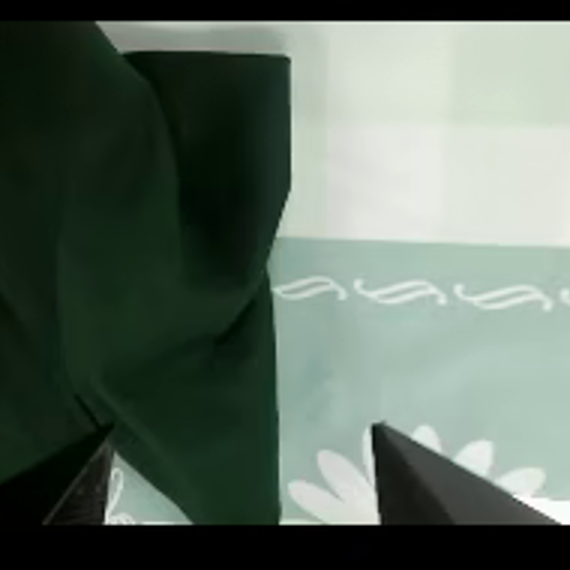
Q1. What depth does the camera see the point at (415,409) at (inches)? A rough figure will do.
A1. 11 inches.

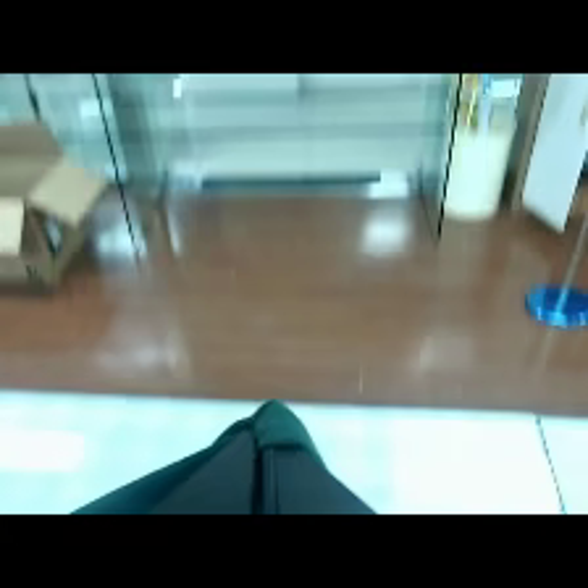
Q2. What depth does the camera see the point at (405,177) at (inches)? A rough figure will do.
A2. 49 inches.

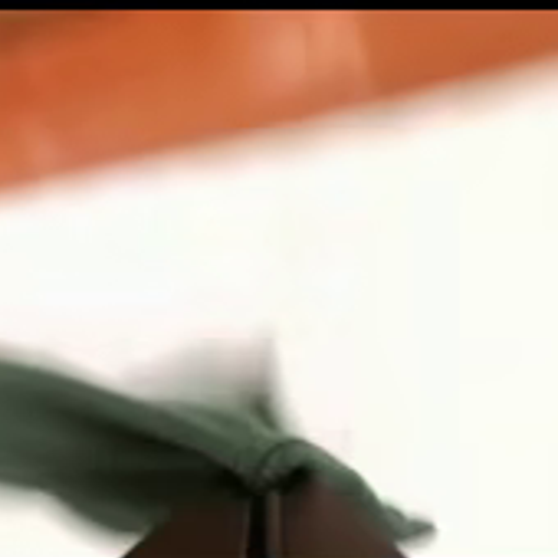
Q3. What depth does the camera see the point at (214,277) at (inches)? A rough figure will do.
A3. 25 inches.

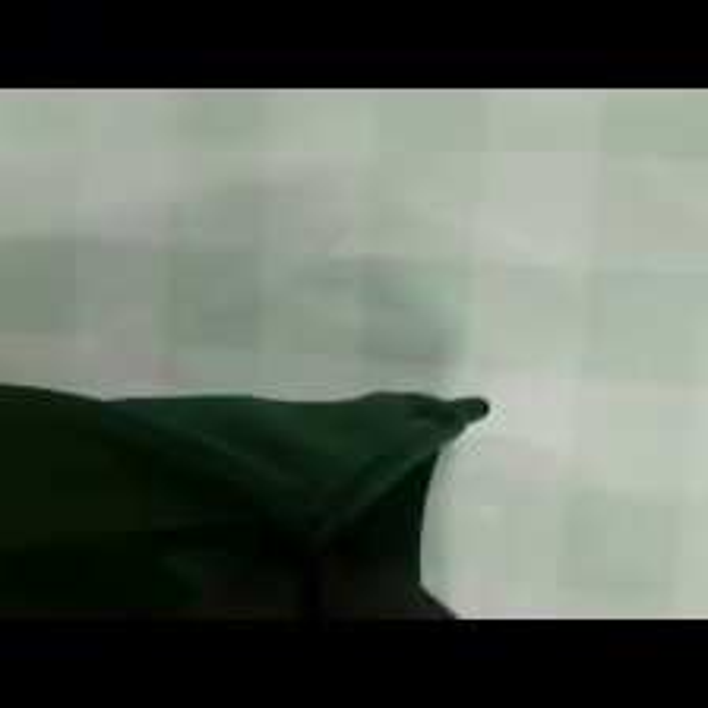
Q4. What depth does the camera see the point at (684,482) at (inches)? A rough figure will do.
A4. 10 inches.

